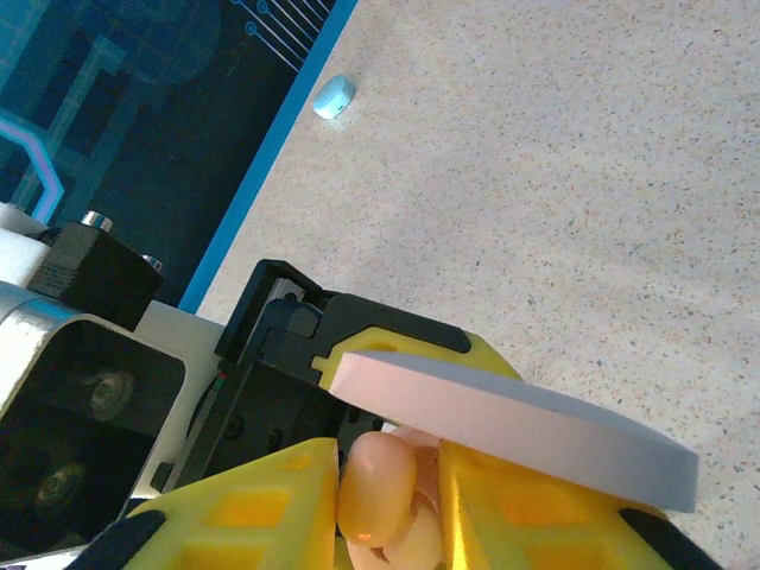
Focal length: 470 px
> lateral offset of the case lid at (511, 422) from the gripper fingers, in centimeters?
Right 1.6 cm.
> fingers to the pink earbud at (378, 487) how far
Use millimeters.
Approx. 11 mm.
